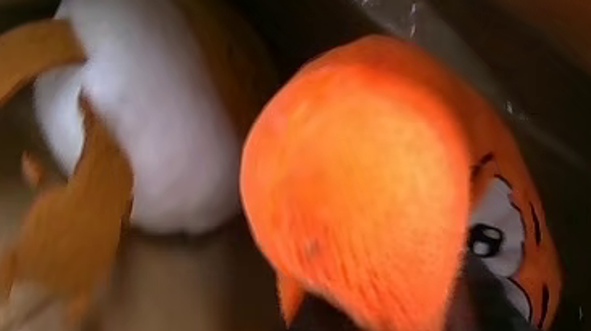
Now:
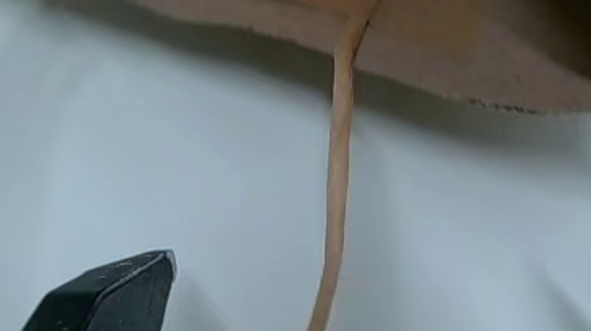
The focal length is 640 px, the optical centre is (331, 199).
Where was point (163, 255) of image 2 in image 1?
on the gripper
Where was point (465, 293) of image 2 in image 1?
out of view
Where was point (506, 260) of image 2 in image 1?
out of view
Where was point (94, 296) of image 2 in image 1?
on the gripper
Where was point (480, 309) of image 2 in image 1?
out of view
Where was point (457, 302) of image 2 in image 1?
out of view
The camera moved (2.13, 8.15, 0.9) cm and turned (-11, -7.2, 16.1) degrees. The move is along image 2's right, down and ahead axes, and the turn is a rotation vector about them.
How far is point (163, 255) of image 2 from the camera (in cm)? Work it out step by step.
Same point in image 1: it moves with the camera, so can't triangulate
Depth ~ 9.8 cm
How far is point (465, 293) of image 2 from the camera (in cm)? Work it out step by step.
Same point in image 1: out of view, so can't triangulate
Depth ~ 13.4 cm
